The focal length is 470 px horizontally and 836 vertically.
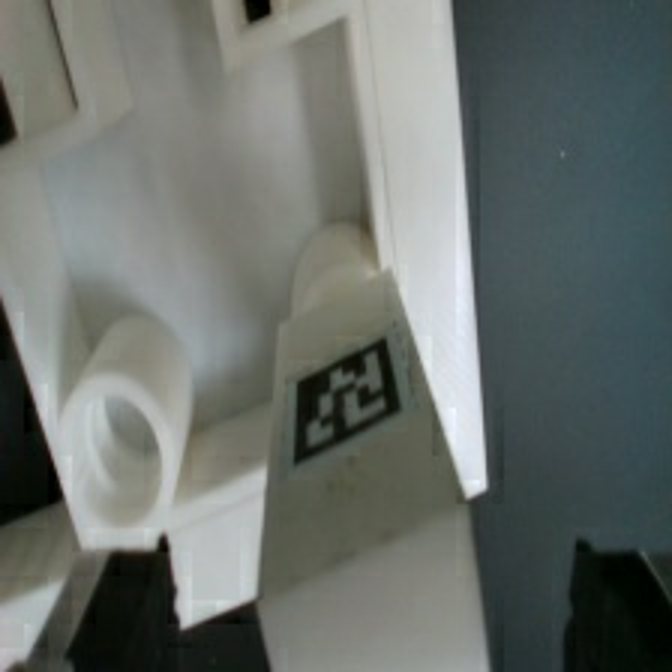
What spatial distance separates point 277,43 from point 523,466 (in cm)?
13.3

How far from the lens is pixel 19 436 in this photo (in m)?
0.168

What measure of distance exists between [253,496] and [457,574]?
0.094 meters

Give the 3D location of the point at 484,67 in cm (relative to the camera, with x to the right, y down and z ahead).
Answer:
(4.7, -4.8, 15.5)

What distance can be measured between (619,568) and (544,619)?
0.482 feet

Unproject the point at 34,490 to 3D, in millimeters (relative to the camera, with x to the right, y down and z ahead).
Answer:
(-111, 33, 173)

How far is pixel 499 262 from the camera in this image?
0.170 metres

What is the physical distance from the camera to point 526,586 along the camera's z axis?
0.202 m

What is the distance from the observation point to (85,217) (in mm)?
154

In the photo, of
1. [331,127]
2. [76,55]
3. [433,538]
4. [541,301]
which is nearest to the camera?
[433,538]

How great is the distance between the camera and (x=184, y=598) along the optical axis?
0.157 m

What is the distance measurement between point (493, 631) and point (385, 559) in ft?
0.520

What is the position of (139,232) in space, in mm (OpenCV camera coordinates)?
(-66, -18, 157)

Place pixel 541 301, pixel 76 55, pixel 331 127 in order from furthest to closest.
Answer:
pixel 541 301 → pixel 331 127 → pixel 76 55

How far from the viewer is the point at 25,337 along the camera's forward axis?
13.5 centimetres

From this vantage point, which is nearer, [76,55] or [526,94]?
[76,55]

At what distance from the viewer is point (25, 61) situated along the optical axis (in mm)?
127

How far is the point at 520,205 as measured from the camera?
166 mm

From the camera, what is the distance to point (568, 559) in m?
0.201

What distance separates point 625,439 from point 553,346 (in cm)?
4.1

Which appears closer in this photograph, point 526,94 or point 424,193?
point 424,193

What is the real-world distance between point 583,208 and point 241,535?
0.134 m

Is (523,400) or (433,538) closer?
(433,538)
